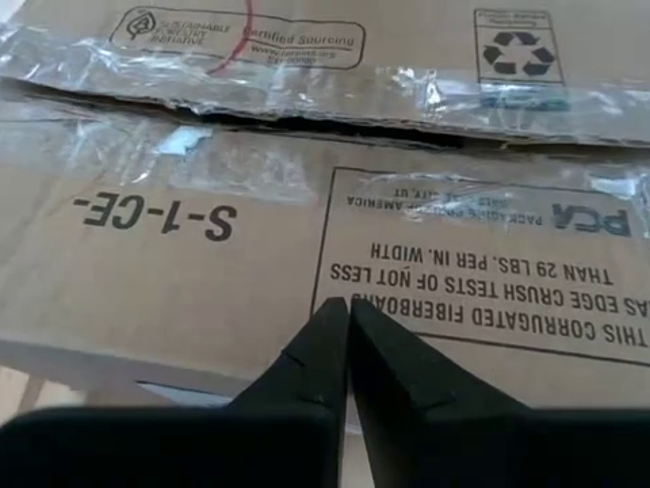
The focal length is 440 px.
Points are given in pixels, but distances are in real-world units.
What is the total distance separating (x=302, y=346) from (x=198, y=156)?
0.303 ft

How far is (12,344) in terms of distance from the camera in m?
0.121

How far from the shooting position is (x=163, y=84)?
156mm

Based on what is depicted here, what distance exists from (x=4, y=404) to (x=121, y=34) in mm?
193

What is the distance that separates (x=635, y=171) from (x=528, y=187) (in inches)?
1.40

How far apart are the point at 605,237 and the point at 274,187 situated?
0.100 meters

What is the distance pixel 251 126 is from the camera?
152 millimetres

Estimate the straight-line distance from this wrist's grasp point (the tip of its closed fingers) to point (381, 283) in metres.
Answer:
0.018

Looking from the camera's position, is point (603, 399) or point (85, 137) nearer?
point (603, 399)

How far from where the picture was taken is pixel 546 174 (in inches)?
5.53

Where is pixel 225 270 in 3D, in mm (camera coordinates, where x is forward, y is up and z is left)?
(125, -8, 29)

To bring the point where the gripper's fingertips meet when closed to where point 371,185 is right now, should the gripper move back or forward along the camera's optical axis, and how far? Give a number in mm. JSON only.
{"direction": "forward", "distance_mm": 29}

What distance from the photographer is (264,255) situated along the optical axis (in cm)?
12.7

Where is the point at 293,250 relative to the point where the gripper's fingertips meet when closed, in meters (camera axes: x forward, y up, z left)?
(0.019, 0.017, 0.016)

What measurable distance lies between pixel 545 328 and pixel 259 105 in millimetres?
112

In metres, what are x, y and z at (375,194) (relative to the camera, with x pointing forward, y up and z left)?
(0.137, 0.015, -0.016)

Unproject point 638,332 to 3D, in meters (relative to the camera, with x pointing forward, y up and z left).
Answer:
(0.116, -0.023, -0.082)

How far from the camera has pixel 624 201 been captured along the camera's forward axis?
0.446 ft

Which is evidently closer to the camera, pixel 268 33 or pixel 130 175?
pixel 130 175

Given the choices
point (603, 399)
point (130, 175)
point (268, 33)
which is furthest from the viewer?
point (268, 33)

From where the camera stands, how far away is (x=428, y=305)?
0.120m

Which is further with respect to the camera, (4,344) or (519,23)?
(519,23)

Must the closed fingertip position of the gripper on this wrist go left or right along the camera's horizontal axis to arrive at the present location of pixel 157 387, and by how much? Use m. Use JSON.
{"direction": "left", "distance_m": 0.055}

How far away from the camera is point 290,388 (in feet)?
0.205

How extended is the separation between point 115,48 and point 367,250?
12.7cm

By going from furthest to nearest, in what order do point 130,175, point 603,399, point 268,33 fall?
point 268,33
point 130,175
point 603,399

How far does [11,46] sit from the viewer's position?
165 millimetres
